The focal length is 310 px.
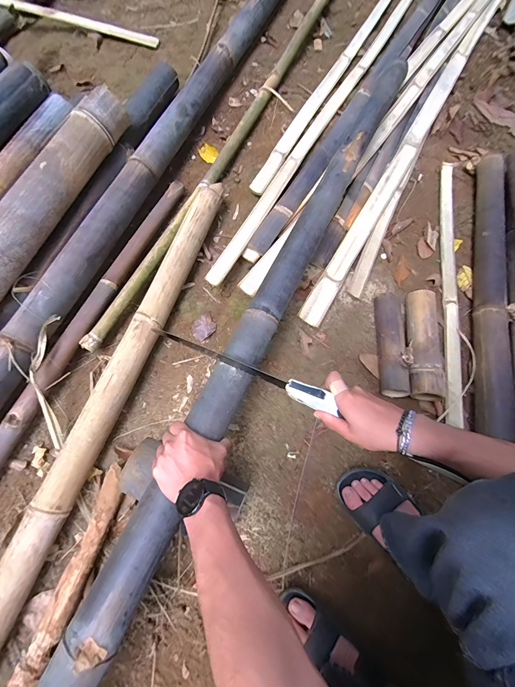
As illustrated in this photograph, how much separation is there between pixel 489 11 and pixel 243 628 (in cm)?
200.2

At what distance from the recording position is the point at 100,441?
0.59 metres

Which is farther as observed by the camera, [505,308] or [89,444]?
[505,308]

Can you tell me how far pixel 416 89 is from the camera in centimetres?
99.1

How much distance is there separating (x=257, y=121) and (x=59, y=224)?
64.9 centimetres

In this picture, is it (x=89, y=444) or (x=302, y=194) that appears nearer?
(x=89, y=444)

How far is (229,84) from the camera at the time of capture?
1.00 m

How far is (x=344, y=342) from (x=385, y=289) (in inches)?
7.34

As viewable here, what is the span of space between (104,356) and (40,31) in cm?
136.2

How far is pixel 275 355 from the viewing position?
70.2cm

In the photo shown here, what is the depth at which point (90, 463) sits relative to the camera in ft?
1.87

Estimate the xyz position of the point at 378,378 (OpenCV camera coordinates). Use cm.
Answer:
(27.3, 7.9, 69.5)

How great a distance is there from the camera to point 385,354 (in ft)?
2.21

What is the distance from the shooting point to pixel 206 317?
71.3 centimetres

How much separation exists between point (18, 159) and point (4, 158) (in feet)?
0.09

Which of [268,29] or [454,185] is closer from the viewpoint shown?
[454,185]

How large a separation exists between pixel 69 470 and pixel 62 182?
585 millimetres

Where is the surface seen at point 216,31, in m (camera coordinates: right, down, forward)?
(-0.154, -1.169, 1.148)

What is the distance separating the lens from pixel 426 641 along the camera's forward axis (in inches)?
19.92

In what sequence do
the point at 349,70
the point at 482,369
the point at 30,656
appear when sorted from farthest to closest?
the point at 349,70, the point at 482,369, the point at 30,656

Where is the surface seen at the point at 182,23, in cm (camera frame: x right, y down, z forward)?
(-28.1, -120.4, 115.0)

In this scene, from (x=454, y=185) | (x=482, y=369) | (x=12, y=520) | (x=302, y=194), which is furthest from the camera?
(x=454, y=185)

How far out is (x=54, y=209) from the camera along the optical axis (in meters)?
0.65
